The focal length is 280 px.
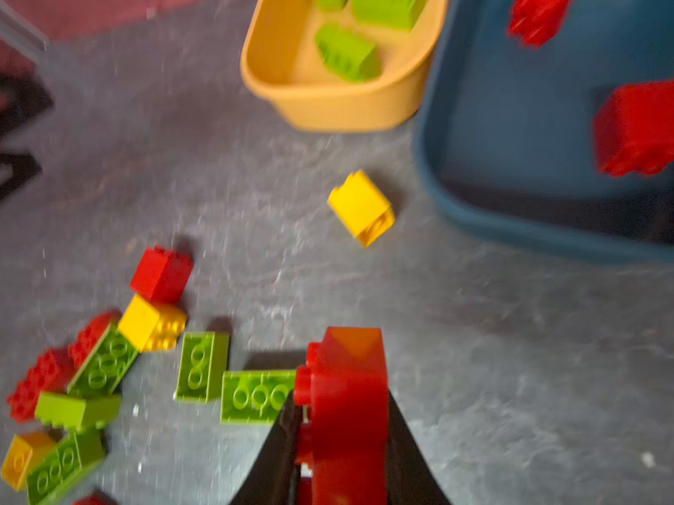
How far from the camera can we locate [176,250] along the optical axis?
0.30 meters

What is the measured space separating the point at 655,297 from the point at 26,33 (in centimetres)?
95.3

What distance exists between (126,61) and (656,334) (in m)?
0.65

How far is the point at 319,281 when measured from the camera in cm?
24.1

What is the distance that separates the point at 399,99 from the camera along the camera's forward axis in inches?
8.26

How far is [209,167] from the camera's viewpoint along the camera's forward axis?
31.3 centimetres

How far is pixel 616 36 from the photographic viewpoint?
209 mm

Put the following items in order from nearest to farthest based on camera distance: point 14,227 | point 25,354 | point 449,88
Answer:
1. point 449,88
2. point 25,354
3. point 14,227

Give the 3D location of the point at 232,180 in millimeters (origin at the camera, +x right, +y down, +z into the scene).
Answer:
(-111, -72, 298)

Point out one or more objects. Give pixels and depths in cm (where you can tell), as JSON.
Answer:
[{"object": "red brick", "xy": [347, 393], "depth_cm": 7.2}, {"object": "teal tub", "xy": [525, 237]}]

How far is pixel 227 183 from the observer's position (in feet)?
0.98

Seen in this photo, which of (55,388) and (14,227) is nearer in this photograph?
(55,388)

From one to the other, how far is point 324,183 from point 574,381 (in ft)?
0.73

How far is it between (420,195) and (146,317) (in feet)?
0.83

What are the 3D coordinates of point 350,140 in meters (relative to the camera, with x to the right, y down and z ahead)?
(0.012, -0.099, 0.265)

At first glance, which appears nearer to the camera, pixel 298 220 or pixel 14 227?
pixel 298 220

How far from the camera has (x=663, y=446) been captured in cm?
15.7

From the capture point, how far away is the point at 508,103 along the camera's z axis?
0.22m
